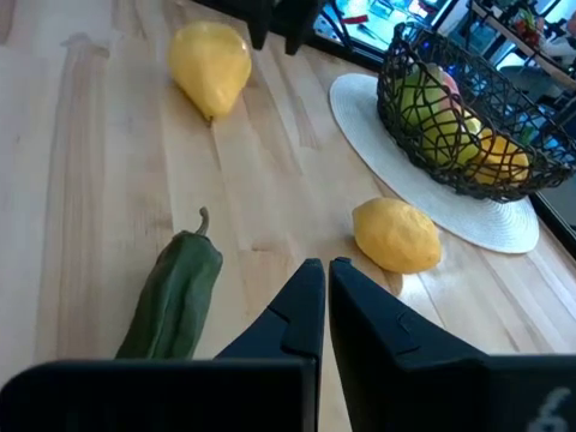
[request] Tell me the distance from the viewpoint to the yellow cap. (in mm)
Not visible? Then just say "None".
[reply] None
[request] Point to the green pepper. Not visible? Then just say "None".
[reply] <171, 300>
